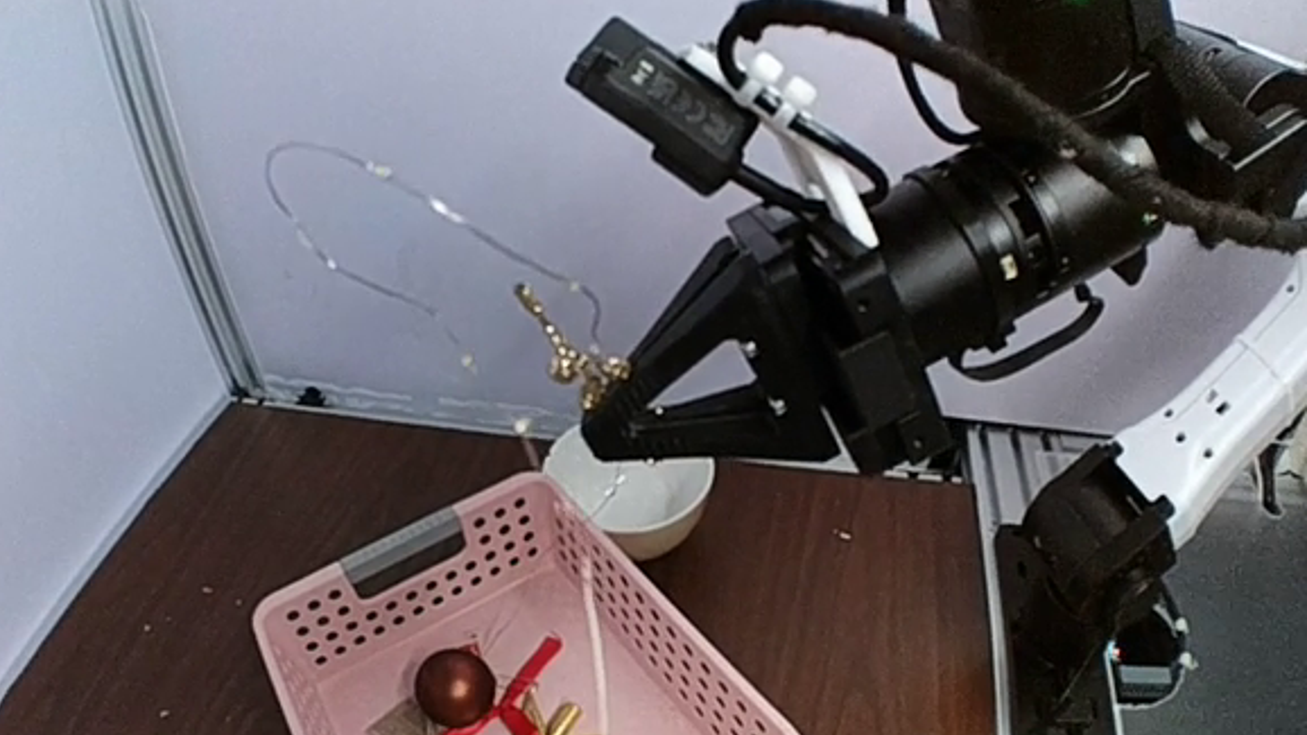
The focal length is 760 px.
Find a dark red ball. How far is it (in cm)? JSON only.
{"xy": [455, 688], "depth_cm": 41.5}
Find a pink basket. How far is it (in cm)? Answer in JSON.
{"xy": [340, 650], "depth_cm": 45.8}
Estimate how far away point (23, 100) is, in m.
0.459
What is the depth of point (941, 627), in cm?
46.0
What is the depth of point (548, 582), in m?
0.517
